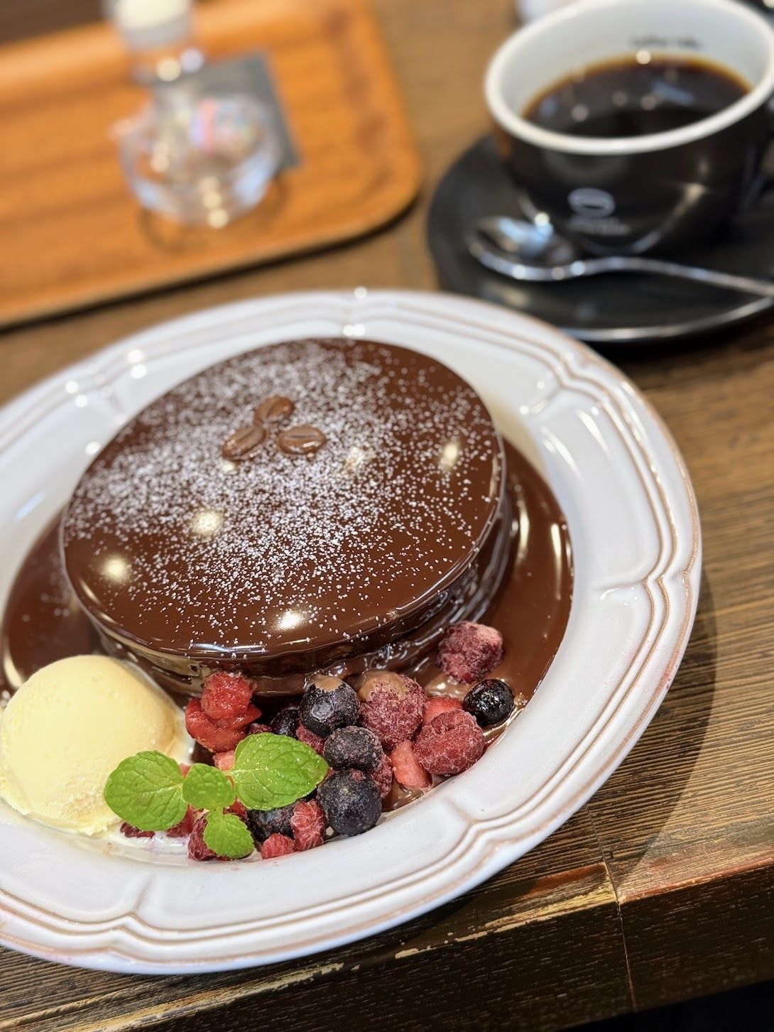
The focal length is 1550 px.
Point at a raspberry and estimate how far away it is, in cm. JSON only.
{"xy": [393, 709], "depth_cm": 38.3}
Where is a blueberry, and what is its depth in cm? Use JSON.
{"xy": [328, 706], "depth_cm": 38.0}
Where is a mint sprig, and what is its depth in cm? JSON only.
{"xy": [215, 790], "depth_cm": 36.8}
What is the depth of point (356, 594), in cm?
38.8
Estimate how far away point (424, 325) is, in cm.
47.3
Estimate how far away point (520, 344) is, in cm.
45.6
